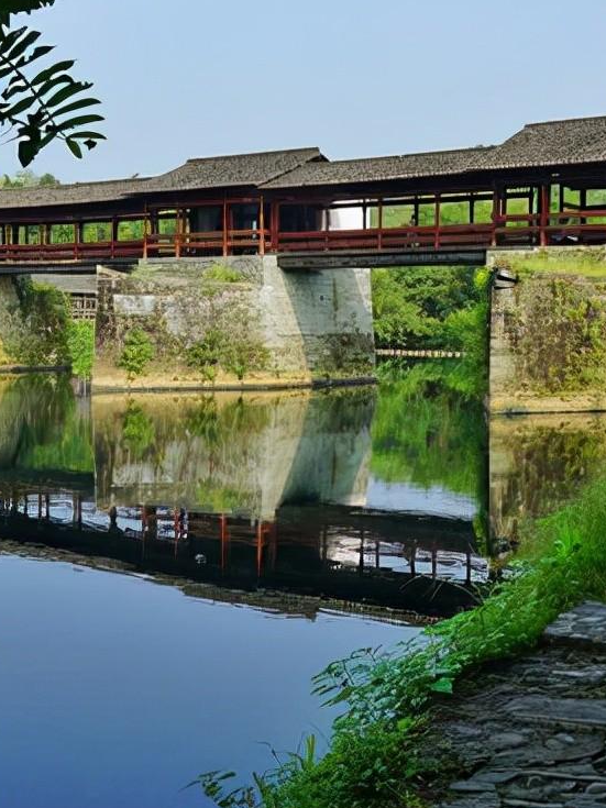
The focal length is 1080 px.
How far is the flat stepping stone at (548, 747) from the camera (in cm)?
357.0
